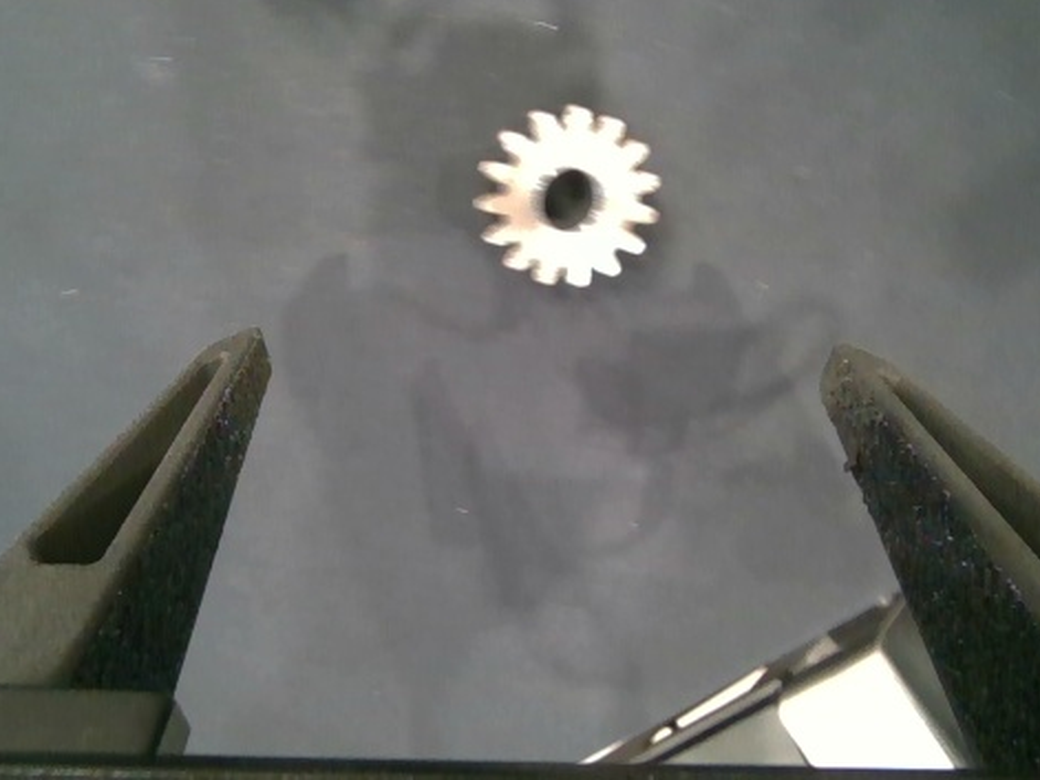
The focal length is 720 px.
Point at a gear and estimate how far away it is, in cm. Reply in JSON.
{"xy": [566, 204], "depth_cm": 17.7}
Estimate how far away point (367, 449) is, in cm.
22.2
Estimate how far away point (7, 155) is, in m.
0.182
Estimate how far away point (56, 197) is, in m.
0.186
